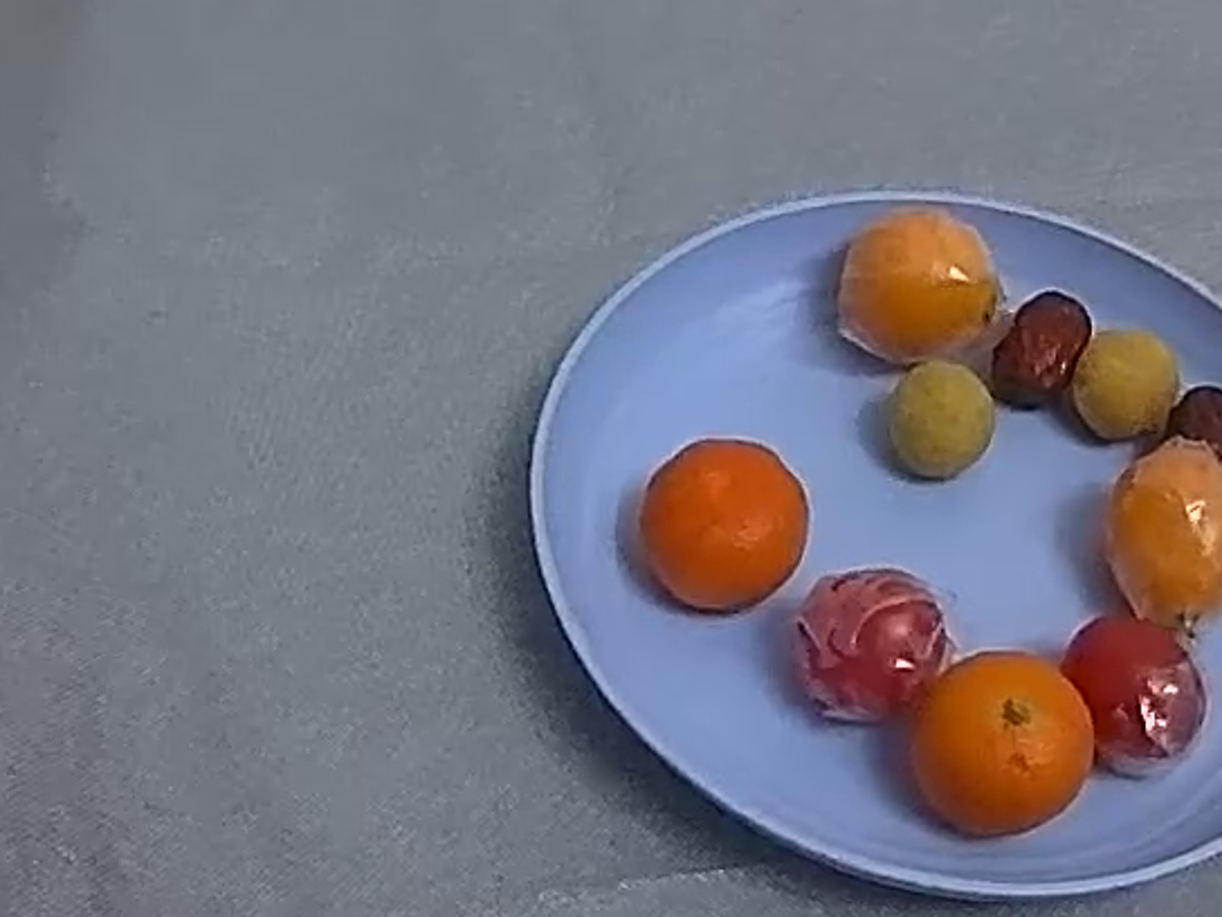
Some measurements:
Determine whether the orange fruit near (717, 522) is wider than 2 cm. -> yes
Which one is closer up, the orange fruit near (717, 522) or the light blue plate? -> orange fruit
